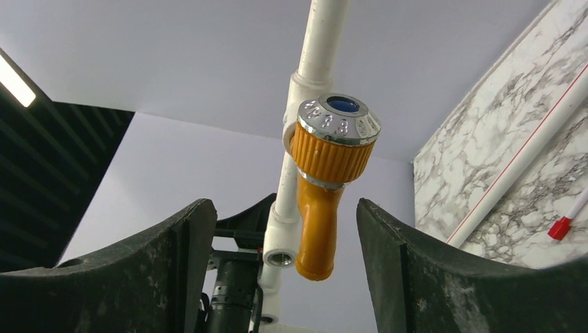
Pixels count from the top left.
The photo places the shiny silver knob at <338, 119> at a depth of 131 millimetres.
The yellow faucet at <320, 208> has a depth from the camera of 146 millimetres.
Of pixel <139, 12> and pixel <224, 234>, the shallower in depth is pixel <224, 234>.
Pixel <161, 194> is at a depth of 865 millimetres.
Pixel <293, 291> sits 778 millimetres from the camera.
